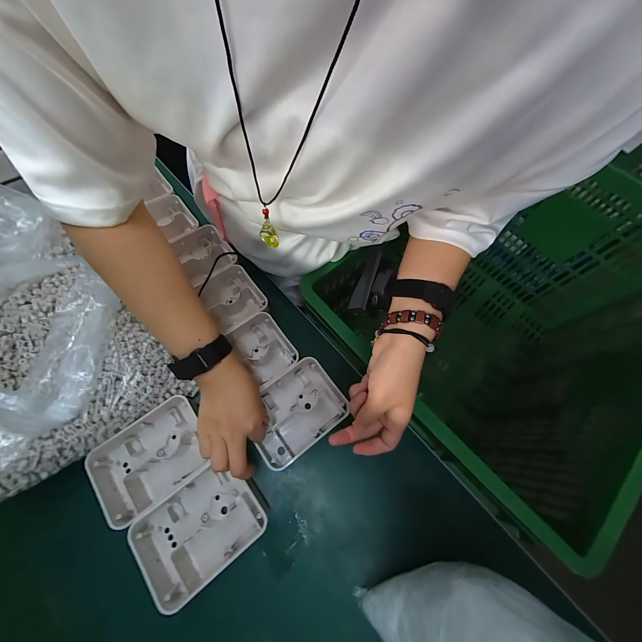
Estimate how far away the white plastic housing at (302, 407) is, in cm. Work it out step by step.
Opposite edges: (256, 448), (335, 385)
True size ≈ 14.0 cm
Size in the image = sqrt((335 - 256)^2 + (448 - 385)^2) = 101 px
Focal length ≈ 280 px
Distance from the camera = focal length * true size / size in the image = 280 * 14.0 / 101 = 38.8 cm
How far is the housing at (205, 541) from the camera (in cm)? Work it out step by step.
Opposite edges: (142, 576), (253, 492)
True size ≈ 16.4 cm
Size in the image = sqrt((253 - 142)^2 + (576 - 492)^2) = 139 px
Distance from the camera = focal length * true size / size in the image = 280 * 16.4 / 139 = 33.0 cm
